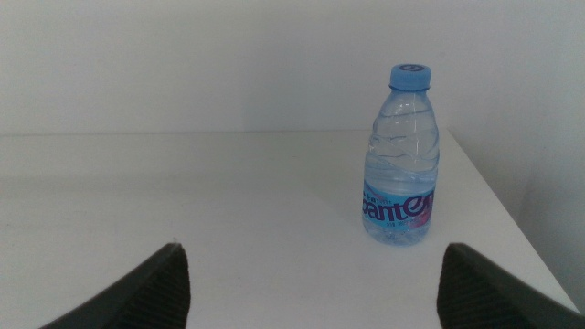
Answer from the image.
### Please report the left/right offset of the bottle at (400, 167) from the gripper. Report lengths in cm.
right by 8.9 cm

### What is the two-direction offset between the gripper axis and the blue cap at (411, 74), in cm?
right by 9.0 cm, up by 2.7 cm

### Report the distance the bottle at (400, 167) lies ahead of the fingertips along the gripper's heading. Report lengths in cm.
24.2 cm

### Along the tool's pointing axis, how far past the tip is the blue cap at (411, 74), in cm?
24.1 cm

